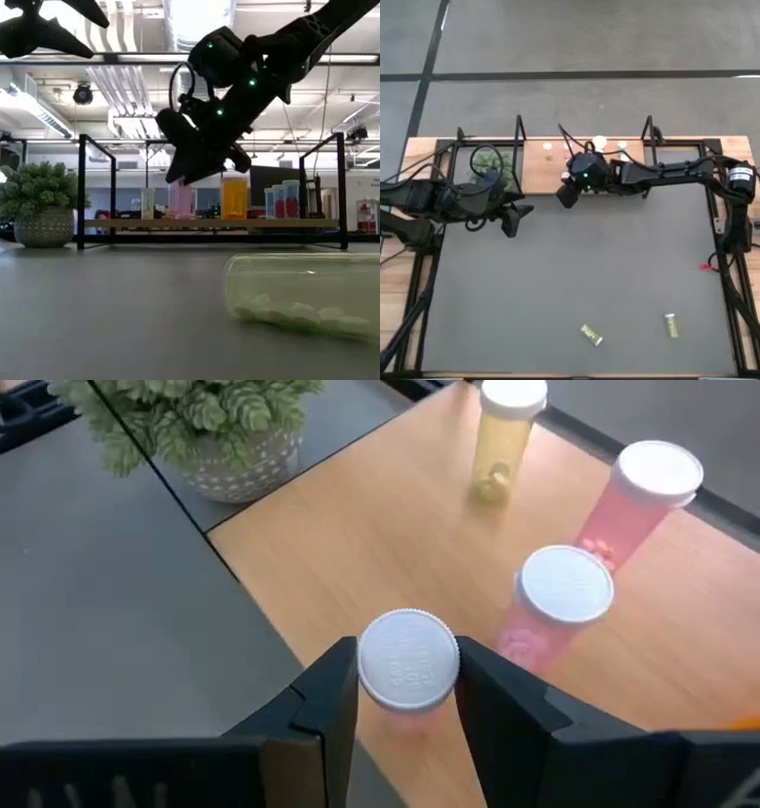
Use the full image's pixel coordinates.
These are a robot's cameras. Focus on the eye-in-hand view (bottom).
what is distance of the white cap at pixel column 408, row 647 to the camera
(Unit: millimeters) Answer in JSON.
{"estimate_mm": 97}
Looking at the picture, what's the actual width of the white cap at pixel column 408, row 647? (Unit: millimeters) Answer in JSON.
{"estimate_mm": 27}
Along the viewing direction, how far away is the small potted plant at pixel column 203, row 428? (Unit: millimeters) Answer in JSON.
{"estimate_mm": 207}
